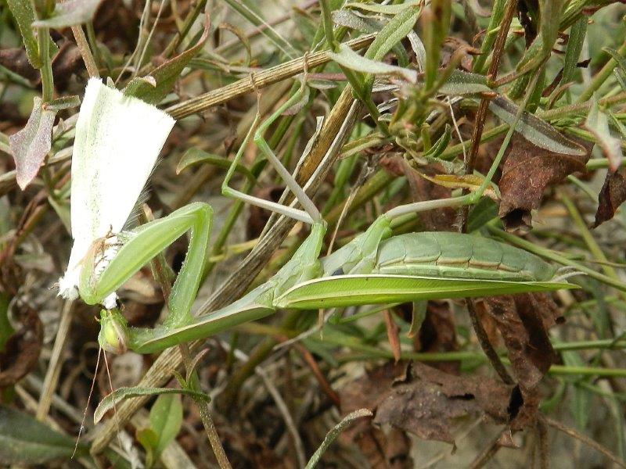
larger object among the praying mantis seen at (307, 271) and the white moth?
praying mantis

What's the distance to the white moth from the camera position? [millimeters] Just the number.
130

